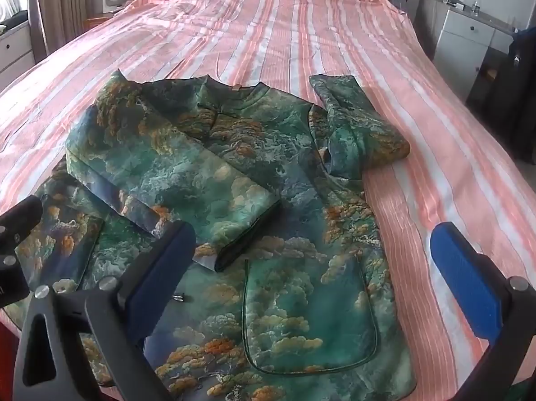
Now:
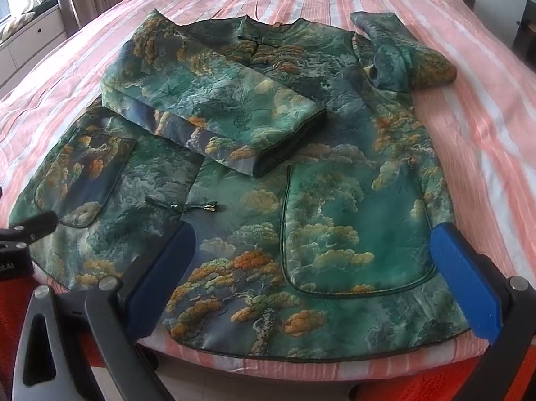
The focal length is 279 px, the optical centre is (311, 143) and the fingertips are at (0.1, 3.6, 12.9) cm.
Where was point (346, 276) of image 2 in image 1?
[299, 359]
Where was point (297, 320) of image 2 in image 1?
[261, 393]
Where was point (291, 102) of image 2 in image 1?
[247, 193]
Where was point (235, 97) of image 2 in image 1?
[195, 184]
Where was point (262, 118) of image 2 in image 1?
[221, 209]
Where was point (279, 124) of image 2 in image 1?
[236, 218]
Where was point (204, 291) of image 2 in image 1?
[181, 371]
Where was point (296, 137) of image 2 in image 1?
[252, 231]
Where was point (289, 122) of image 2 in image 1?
[246, 217]
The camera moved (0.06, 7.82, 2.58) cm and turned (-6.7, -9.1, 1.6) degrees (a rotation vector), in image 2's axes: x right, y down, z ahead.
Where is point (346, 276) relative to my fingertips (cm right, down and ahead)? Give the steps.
Same point in image 1: (299, 359)
Lens distortion: too large to triangulate
Estimated depth ≈ 21.6 cm
Right of the camera ≈ 3.0 cm
Down from the camera ≈ 11.3 cm
Offset = (right, down, depth) − fingertips = (3.0, 11.3, 21.6) − (0.1, 3.6, 12.9) = (2.9, 7.7, 8.7) cm
Between the fingers? no
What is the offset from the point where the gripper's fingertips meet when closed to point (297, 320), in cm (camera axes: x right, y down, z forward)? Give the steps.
Same point in image 1: (261, 393)
Lens distortion: too large to triangulate
Estimated depth ≈ 18.8 cm
Right of the camera ≈ -1.1 cm
Down from the camera ≈ 14.0 cm
Offset = (right, down, depth) − fingertips = (-1.1, 14.0, 18.8) − (0.1, 3.6, 12.9) = (-1.2, 10.4, 5.9) cm
Between the fingers? no
